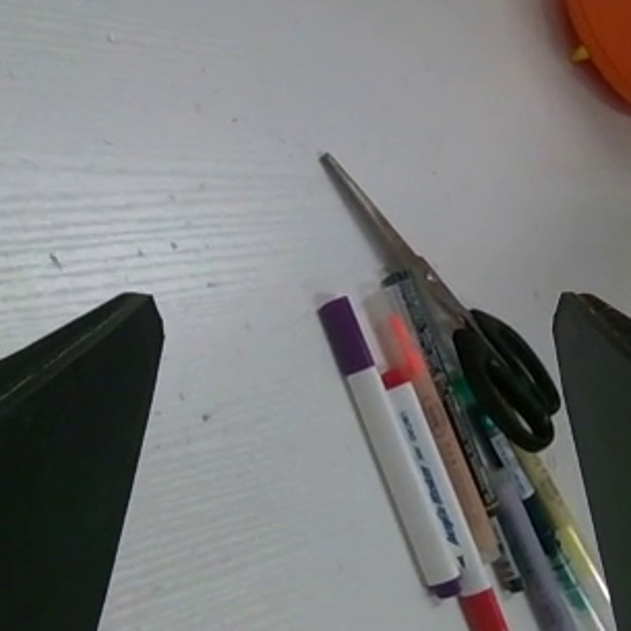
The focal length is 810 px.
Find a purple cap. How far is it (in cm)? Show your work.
Position in the image: (346, 338)
Edge pixels: (331, 300), (359, 372)
Span in pixels = √((359 - 331)² + (372 - 300)²) = 77 px
Physical span ≈ 3.0 cm
Depth = focal length × physical span / span in pixels = 810 × 3.0 / 77 = 31.6 cm
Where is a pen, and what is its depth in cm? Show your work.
Position in the image: (433, 545)
Edge pixels: (335, 299), (454, 594)
Span in pixels = √((454 - 335)² + (594 - 299)²) = 318 px
Physical span ≈ 12.2 cm
Depth = focal length × physical span / span in pixels = 810 × 12.2 / 318 = 31.1 cm
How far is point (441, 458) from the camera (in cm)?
32.7
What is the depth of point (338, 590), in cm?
28.7
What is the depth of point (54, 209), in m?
0.27
